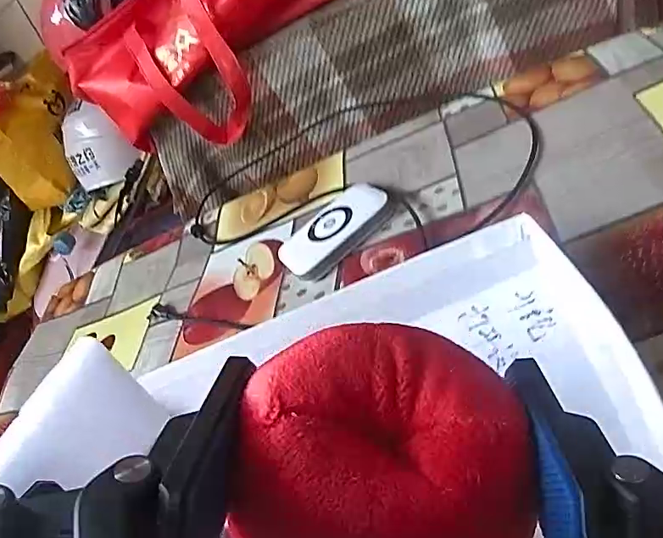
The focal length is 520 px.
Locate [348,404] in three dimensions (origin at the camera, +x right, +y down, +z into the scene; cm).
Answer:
(0.3, 2.6, 9.7)

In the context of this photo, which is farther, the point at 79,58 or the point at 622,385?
the point at 79,58

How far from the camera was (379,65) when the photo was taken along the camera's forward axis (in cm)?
57.1

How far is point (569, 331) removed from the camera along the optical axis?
248 mm

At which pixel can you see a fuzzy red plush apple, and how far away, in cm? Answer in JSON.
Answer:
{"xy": [379, 473], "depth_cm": 8.4}

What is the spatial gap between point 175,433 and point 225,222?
0.478 m

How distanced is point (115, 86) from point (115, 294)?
0.268 metres

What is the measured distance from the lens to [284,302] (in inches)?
16.11

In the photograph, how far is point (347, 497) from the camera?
8.1 cm

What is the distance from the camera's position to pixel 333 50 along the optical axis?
0.569 meters

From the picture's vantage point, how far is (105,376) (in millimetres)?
197

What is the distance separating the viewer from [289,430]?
0.092 meters

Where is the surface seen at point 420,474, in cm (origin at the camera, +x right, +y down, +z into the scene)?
(1.5, 3.5, 8.4)

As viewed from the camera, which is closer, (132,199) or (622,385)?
(622,385)

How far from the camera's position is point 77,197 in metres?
0.877

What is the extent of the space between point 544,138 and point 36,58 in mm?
958

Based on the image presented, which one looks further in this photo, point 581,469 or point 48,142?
point 48,142

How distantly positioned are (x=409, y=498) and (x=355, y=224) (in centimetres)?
33.1
